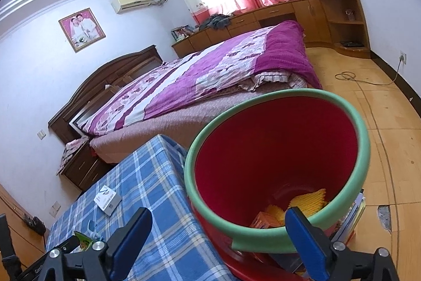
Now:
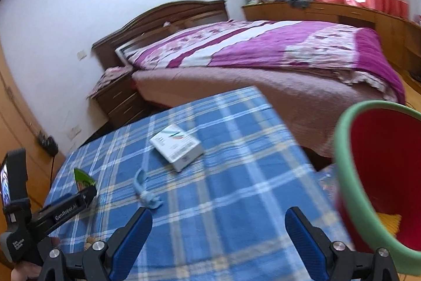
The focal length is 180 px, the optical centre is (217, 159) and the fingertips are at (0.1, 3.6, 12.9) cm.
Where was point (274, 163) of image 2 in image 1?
[157, 192]
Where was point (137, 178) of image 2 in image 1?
[89, 228]
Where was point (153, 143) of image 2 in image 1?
[95, 201]
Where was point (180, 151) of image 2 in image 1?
[107, 202]
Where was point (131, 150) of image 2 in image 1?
[87, 210]
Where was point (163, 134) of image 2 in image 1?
[99, 194]
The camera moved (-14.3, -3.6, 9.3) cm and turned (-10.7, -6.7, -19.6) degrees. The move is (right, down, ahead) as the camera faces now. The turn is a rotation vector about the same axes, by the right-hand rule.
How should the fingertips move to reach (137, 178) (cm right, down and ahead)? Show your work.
Same point in image 1: (89, 228)
Lens distortion: too large to triangulate
Estimated depth: about 23.6 cm
Right of the camera: about -11.4 cm
Down from the camera: about 2.6 cm
From the fingertips = (right, down, depth) - fingertips = (-11.4, 2.6, 23.6) - (0.1, 3.6, 12.9) = (-11.5, -1.0, 10.7) cm
Would the fingertips close on that exact spot? no
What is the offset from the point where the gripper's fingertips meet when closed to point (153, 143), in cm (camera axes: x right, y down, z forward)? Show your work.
Same point in image 1: (95, 201)
Lens distortion: too large to triangulate
Estimated depth: about 27.5 cm
Right of the camera: about -10.3 cm
Down from the camera: about -2.6 cm
From the fingertips = (right, down, depth) - fingertips = (-10.3, -2.6, 27.5) - (0.1, 3.6, 12.9) = (-10.4, -6.2, 14.6) cm
Would the fingertips close on that exact spot? no
